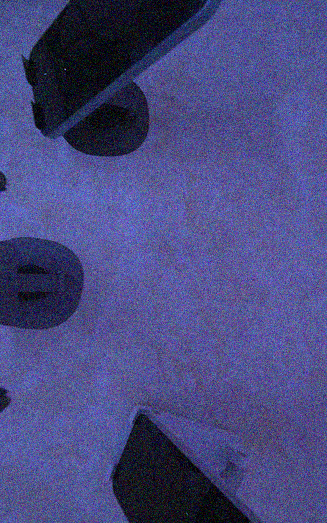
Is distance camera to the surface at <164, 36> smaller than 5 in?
No.

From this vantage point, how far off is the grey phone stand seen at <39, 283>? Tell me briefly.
I'd estimate 8.5 in.

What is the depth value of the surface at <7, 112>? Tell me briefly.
Estimated at 9.6 in.

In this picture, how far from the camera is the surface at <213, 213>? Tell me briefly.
The surface at <213, 213> sits about 10.9 in away.

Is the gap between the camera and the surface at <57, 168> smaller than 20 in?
Yes.

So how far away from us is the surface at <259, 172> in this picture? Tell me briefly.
11.6 in, roughly.

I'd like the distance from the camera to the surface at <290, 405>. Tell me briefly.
It's roughly 10.7 in from the lens.

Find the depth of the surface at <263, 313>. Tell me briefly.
Somewhere near 10.9 in.

